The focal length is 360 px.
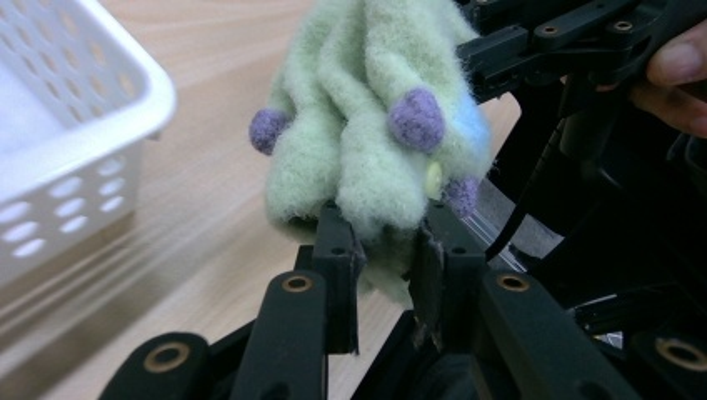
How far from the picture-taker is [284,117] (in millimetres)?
116

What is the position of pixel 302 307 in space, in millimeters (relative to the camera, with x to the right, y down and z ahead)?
(-9, 18, 61)

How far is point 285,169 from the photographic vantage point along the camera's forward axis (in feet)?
0.31

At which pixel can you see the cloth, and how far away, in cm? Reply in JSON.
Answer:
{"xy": [376, 125], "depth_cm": 9.2}

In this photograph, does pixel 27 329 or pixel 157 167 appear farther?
pixel 157 167

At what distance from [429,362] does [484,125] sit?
0.820 ft

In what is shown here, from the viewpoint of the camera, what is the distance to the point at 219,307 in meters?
0.17

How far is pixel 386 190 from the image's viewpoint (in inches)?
3.30

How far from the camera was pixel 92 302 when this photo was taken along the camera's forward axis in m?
0.15

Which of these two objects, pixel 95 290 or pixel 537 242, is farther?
pixel 537 242

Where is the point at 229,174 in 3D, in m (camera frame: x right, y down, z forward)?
(-0.071, -0.015, 0.206)

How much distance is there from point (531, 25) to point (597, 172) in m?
0.22

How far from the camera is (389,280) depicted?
0.10 metres

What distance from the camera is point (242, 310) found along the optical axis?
0.17m

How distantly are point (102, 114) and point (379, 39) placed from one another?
11.5cm

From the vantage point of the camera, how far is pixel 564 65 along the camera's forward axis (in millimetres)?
134

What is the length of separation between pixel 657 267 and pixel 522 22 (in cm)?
32.5

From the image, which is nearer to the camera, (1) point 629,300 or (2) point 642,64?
(2) point 642,64

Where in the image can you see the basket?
(75, 125)
